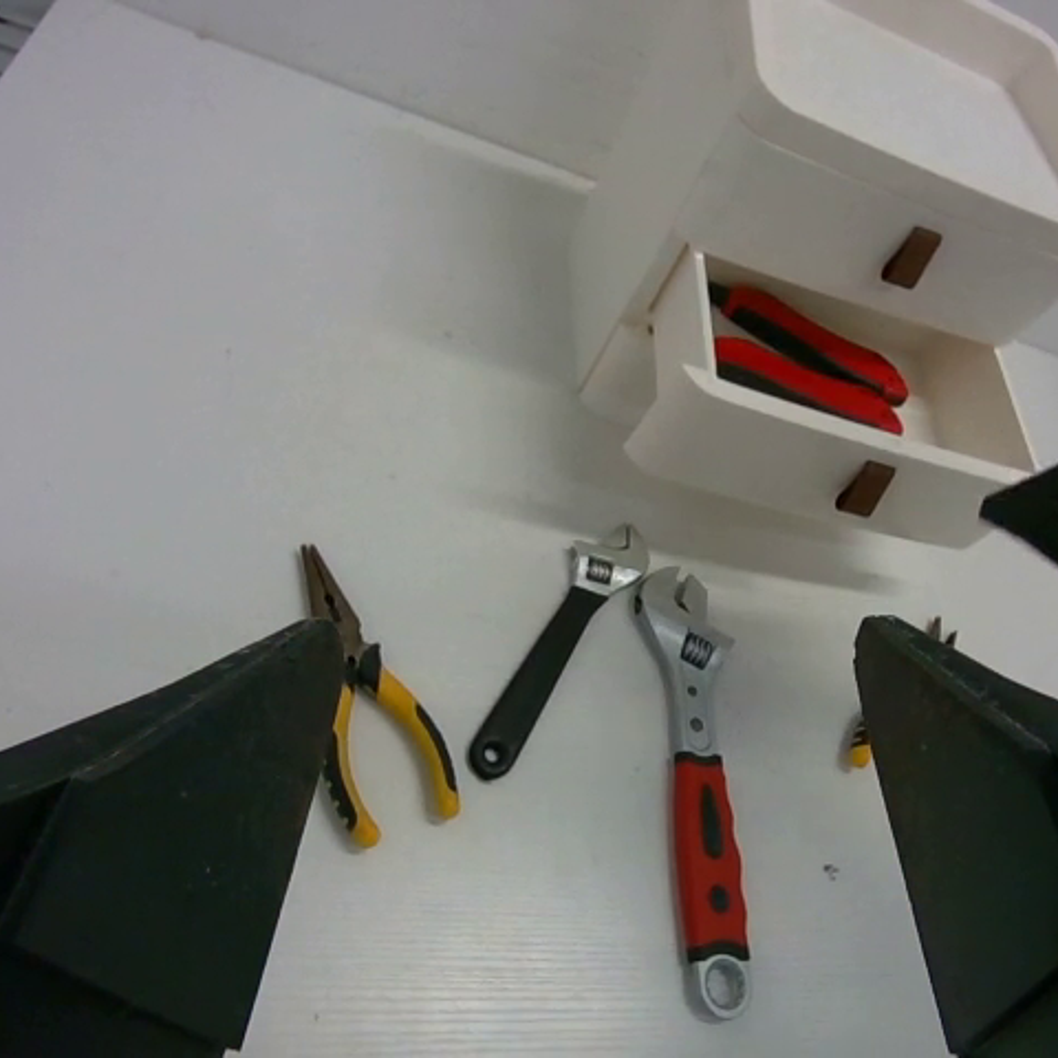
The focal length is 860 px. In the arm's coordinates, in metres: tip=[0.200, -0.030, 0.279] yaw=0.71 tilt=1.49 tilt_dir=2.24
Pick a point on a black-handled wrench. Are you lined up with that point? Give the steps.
Black-handled wrench: pixel (611, 563)
Going straight down, the gripper lands at: (351, 927)
Gap right in the picture ≈ 0.119 m
Gap up in the picture ≈ 0.215 m
Picture right, in the arm's axes = (cos(yaw), sin(yaw)) = (cos(0.71), sin(0.71)) = (0.758, 0.652)
Picture up, in the arm's axes = (-sin(yaw), cos(yaw)) = (-0.652, 0.758)
Move = gap right · picture right + gap up · picture up = 0.119 · (0.758, 0.652) + 0.215 · (-0.652, 0.758) = (-0.050, 0.241) m
Target = tip + move = (0.200, -0.030) + (-0.050, 0.241) = (0.150, 0.211) m
Length of the move = √((-0.050)² + 0.241²) = 0.246 m
Lined up (within 0.02 m)? 0.246 ≥ 0.02, so no
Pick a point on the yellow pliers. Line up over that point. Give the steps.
Yellow pliers: pixel (366, 671)
Going straight down, the gripper lands at: (351, 927)
Gap right in the picture ≈ -0.013 m
Gap up in the picture ≈ 0.117 m
Picture right, in the arm's axes = (cos(yaw), sin(yaw)) = (cos(0.71), sin(0.71)) = (0.758, 0.652)
Picture up, in the arm's axes = (-sin(yaw), cos(yaw)) = (-0.652, 0.758)
Move = gap right · picture right + gap up · picture up = -0.013 · (0.758, 0.652) + 0.117 · (-0.652, 0.758) = (-0.086, 0.080) m
Target = tip + move = (0.200, -0.030) + (-0.086, 0.080) = (0.114, 0.050) m
Length of the move = √((-0.086)² + 0.080²) = 0.117 m
Lined up already (within 0.02 m)? 0.117 ≥ 0.02, so no
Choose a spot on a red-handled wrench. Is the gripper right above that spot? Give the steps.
Red-handled wrench: pixel (691, 649)
Going straight down, the gripper lands at: (351, 927)
Gap right in the picture ≈ 0.171 m
Gap up in the picture ≈ 0.167 m
Picture right, in the arm's axes = (cos(yaw), sin(yaw)) = (cos(0.71), sin(0.71)) = (0.758, 0.652)
Picture up, in the arm's axes = (-sin(yaw), cos(yaw)) = (-0.652, 0.758)
Move = gap right · picture right + gap up · picture up = 0.171 · (0.758, 0.652) + 0.167 · (-0.652, 0.758) = (0.021, 0.238) m
Target = tip + move = (0.200, -0.030) + (0.021, 0.238) = (0.221, 0.208) m
Length of the move = √(0.021² + 0.238²) = 0.239 m
Lined up (within 0.02 m)? 0.239 ≥ 0.02, so no
